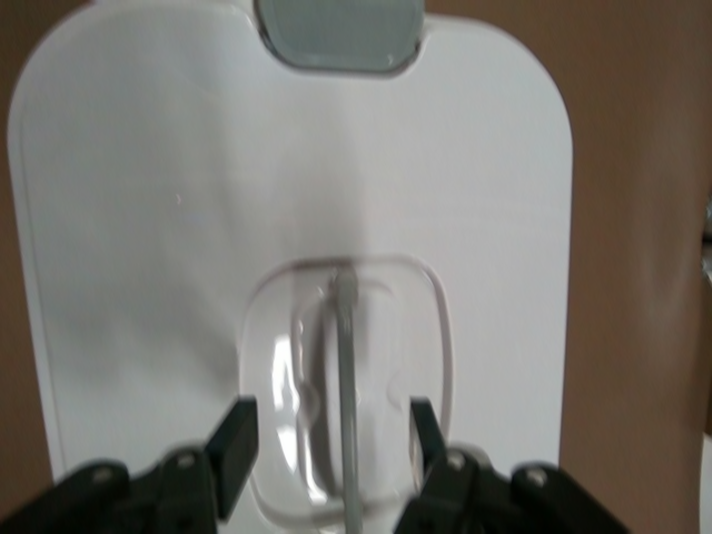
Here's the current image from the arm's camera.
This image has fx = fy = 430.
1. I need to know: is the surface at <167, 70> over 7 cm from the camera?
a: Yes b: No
a
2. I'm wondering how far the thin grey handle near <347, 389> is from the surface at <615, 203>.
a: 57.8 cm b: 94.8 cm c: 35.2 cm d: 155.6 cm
c
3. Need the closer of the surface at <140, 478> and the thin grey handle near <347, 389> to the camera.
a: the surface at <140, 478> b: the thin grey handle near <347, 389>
a
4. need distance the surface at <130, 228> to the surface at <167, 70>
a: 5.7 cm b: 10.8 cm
a
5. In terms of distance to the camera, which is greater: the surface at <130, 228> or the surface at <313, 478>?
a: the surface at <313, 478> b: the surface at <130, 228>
a
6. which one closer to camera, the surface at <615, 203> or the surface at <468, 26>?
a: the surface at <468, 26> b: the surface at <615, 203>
a
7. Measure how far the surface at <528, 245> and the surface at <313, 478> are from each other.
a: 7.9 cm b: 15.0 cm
b
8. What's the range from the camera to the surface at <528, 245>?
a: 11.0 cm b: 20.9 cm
b
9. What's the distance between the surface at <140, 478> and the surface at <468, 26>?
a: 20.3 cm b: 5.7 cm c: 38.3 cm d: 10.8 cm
a
